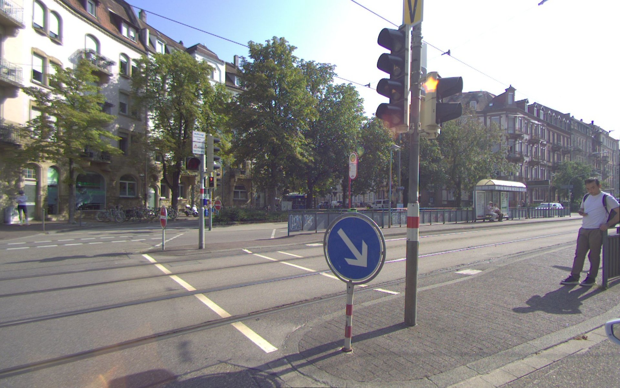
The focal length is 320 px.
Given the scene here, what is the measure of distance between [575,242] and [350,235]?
15.4ft

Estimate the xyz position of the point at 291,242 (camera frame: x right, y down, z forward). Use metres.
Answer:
(-0.66, 1.45, 10.32)

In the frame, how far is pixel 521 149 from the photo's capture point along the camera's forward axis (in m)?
53.5

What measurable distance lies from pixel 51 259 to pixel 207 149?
4.64 metres

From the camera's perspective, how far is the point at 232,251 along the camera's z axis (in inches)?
346

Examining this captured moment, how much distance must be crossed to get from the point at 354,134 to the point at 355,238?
26180 millimetres

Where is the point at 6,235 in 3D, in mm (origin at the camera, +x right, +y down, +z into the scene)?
(-12485, 1535, 12989)

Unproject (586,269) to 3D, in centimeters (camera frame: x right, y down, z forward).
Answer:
(473, 121, 547)

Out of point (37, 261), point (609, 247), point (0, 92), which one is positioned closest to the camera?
point (609, 247)

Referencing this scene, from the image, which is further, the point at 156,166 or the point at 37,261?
the point at 156,166

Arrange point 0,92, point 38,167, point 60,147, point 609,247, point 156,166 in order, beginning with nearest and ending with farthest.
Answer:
point 609,247
point 0,92
point 38,167
point 60,147
point 156,166

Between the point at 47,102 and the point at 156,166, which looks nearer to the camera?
the point at 47,102

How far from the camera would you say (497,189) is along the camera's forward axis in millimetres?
24286

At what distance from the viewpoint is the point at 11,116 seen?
1932cm

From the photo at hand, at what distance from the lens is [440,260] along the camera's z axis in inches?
302

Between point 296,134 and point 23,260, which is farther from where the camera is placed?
point 296,134

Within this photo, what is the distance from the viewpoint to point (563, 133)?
67.4 metres

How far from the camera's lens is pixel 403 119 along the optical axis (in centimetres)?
339

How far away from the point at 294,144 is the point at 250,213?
547 cm

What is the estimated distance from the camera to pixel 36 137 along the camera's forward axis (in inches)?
733

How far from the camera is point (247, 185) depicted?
141ft

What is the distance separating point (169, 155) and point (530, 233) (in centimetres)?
2679

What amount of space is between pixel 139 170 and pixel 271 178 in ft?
40.0
